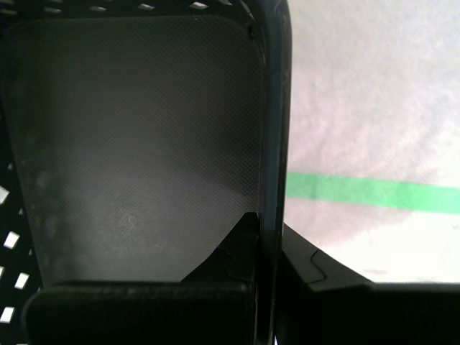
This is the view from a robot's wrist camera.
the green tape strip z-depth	20 cm
